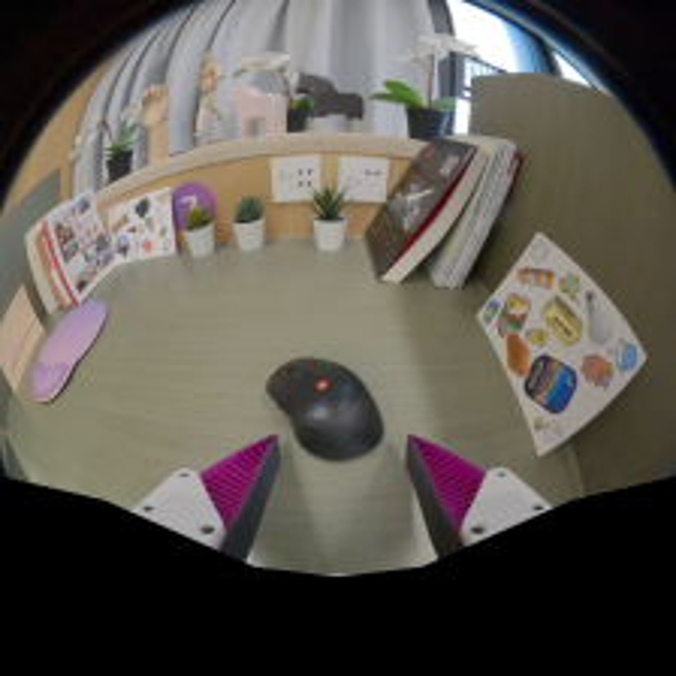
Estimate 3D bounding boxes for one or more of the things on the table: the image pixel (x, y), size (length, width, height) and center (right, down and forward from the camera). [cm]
black computer mouse: [333, 414], [9.3, 5.8, 4.3], [-1.1, 5.6, 20.3] cm

